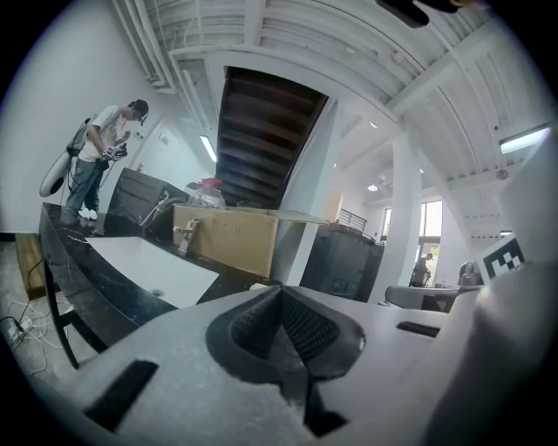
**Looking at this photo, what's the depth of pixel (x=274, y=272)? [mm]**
It's roughly 1294 mm from the lens.

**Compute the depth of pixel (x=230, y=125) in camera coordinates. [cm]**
Somewhere near 168.1 cm.

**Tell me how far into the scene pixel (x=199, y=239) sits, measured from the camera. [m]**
Estimated at 0.593 m.

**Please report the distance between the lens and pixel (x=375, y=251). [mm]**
Around 1123 mm.

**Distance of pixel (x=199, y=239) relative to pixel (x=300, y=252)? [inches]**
It's about 24.7 in.

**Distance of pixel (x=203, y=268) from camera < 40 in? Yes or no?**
Yes.

